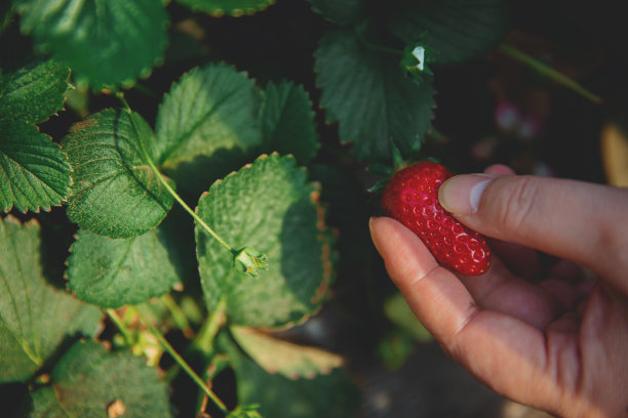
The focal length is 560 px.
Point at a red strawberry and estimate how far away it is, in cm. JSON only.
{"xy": [434, 218], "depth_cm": 19.8}
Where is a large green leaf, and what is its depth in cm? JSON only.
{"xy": [272, 232], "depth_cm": 21.7}
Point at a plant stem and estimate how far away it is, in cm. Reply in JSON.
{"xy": [169, 189], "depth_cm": 18.0}
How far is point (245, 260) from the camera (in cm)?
18.2
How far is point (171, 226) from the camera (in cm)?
20.8
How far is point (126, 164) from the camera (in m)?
0.188
